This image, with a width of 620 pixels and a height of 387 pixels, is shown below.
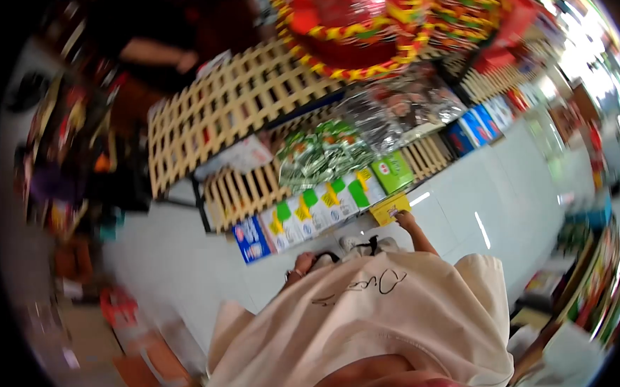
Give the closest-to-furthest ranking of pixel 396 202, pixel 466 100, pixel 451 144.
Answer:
pixel 466 100 < pixel 451 144 < pixel 396 202

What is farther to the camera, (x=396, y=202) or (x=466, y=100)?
(x=396, y=202)

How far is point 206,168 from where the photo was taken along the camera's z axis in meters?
0.831

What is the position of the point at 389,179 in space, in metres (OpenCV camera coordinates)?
(0.338, -0.058, 0.875)

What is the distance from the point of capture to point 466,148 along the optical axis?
88.5cm

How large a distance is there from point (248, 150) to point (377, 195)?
1.872 feet

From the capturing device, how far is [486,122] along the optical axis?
31.27 inches

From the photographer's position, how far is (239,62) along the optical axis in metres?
0.540

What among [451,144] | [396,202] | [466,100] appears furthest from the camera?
[396,202]

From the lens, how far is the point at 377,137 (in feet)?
2.334

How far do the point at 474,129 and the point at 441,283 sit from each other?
3.196 ft

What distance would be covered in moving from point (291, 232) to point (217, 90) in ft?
2.115

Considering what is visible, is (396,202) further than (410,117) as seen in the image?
Yes

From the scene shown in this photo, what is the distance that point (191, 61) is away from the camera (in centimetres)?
76.8

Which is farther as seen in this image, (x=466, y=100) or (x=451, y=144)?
(x=451, y=144)

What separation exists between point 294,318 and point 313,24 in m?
0.473

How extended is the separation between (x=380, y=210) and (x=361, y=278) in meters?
0.994

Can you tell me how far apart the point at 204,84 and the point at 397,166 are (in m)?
0.814

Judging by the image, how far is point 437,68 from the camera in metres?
0.745

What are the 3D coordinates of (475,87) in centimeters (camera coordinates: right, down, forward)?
(80.7, -52.9, 73.1)

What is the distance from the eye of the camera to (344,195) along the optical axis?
3.052ft

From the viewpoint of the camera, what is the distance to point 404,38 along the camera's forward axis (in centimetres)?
24.6

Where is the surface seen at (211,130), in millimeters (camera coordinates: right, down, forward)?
(-260, -164, 508)
